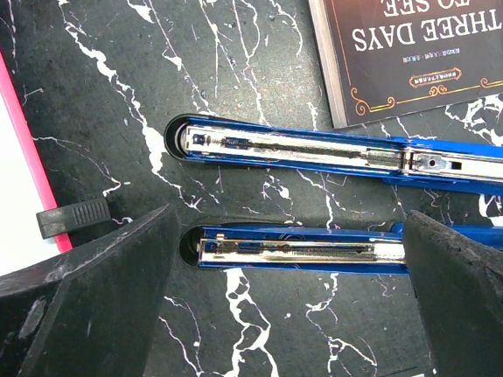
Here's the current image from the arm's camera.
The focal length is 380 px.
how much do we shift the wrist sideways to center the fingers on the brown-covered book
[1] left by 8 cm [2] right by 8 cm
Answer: [2] right by 8 cm
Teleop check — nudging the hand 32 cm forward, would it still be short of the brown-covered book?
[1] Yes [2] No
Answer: [2] No
